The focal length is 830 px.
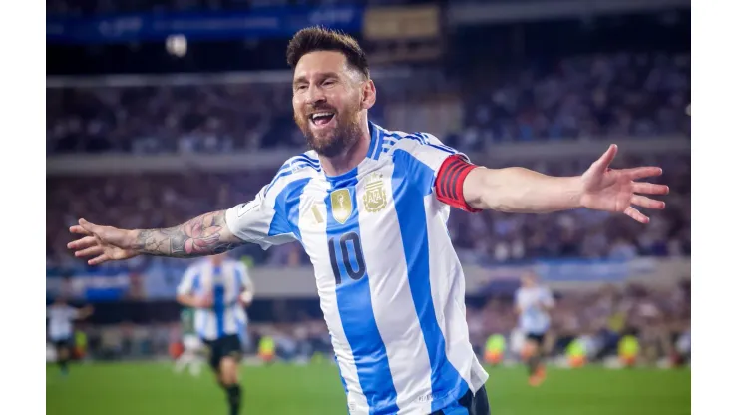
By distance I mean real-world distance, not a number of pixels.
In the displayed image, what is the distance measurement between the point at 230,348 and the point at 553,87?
16.2 feet

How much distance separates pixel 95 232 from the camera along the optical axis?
3574mm

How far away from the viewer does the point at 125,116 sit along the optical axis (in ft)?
31.2

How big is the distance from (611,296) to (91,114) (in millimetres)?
6128

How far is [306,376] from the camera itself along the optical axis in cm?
981

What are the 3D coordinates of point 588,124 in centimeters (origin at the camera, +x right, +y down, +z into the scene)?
(250, -95, 941)

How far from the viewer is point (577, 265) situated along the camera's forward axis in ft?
29.1

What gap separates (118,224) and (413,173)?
23.6ft

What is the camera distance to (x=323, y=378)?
9.54 m

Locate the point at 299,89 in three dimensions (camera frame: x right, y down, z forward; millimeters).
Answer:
(-264, -451, 3152)

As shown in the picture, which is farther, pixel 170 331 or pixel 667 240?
pixel 170 331

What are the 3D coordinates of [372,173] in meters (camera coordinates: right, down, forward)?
(0.01, -0.13, 3.02)

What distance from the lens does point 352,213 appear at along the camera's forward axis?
119 inches

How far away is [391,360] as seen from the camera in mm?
2947

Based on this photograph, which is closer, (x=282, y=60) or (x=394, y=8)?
(x=394, y=8)

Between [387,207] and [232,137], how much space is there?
25.8 feet

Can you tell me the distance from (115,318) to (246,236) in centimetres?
659

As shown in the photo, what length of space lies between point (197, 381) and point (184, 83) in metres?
3.50

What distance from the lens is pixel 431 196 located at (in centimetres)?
291

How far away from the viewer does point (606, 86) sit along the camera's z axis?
859 cm

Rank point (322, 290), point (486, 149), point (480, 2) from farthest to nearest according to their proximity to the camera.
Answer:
point (486, 149)
point (480, 2)
point (322, 290)

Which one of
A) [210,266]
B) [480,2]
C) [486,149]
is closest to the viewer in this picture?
[210,266]

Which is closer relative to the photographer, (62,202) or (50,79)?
(50,79)
